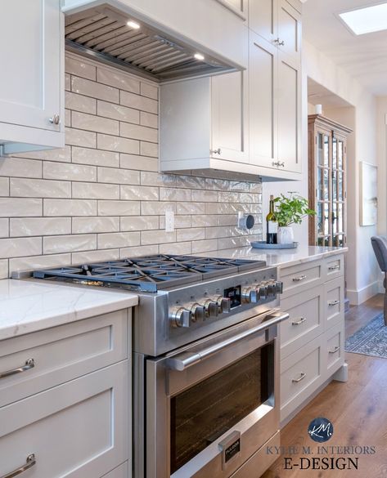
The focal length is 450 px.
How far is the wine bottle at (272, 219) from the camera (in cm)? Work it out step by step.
Opposite edges: (272, 195), (272, 244)
True span ≈ 34.1 cm
Span in pixels = 244 - 195 = 49 px
Distance = focal length * true span / span in pixels = 450 * 34.1 / 49 = 313.2 cm
